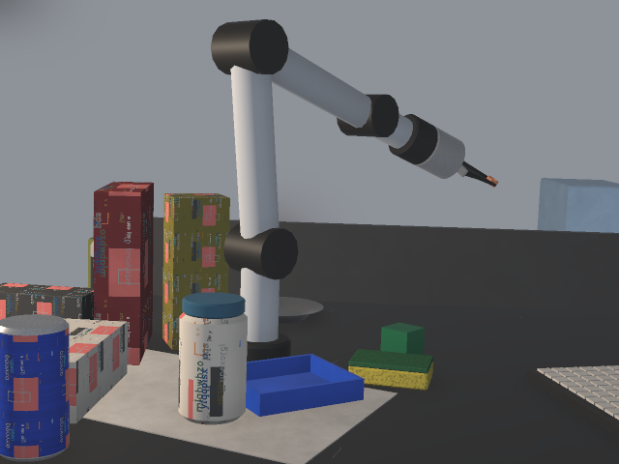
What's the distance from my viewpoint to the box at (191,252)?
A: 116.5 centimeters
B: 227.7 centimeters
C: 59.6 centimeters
A
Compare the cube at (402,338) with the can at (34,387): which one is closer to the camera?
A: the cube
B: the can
B
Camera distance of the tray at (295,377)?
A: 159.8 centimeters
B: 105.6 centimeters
B
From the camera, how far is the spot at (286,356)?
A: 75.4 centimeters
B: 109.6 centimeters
B
